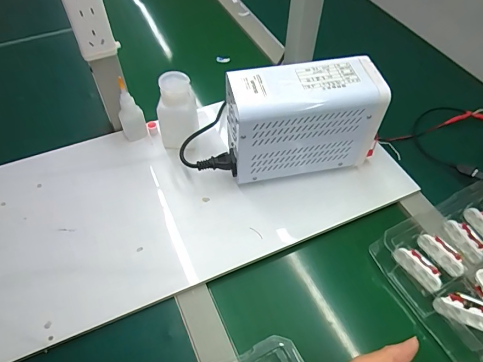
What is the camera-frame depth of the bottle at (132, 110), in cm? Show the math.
Edges: (119, 76), (138, 139)
Physical size across the view ≈ 10.2 cm
Size in pixels = √((138 − 119)² + (139 − 76)²) = 66 px
Focal length ≈ 360 px
Distance from the camera = focal length × physical size ÷ size in pixels = 360 × 10.2 ÷ 66 = 55.6 cm
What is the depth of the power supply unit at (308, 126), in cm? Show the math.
Edges: (227, 123), (390, 103)
Physical size across the view ≈ 23.1 cm
Size in pixels = √((390 − 227)² + (123 − 103)²) = 164 px
Distance from the camera = focal length × physical size ÷ size in pixels = 360 × 23.1 ÷ 164 = 50.7 cm
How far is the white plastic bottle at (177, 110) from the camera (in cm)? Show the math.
Edges: (167, 71), (179, 147)
Physical size across the view ≈ 11.6 cm
Size in pixels = √((179 − 167)² + (147 − 71)²) = 77 px
Distance from the camera = focal length × physical size ÷ size in pixels = 360 × 11.6 ÷ 77 = 54.2 cm
